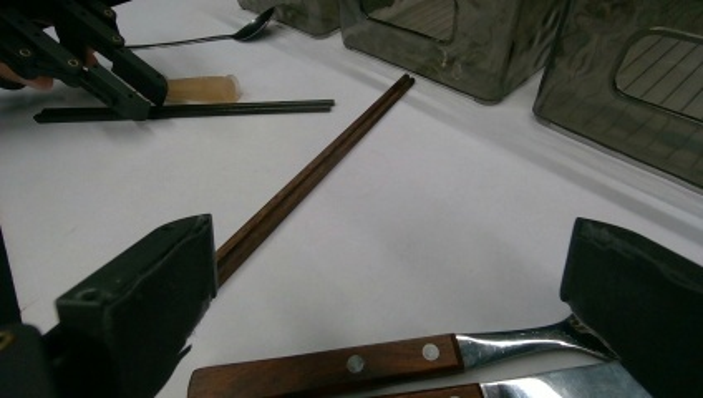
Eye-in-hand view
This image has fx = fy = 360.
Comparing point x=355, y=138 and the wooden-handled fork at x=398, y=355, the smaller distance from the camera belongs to the wooden-handled fork at x=398, y=355.
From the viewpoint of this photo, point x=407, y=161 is 20 cm away.
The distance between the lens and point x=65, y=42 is 26 cm.
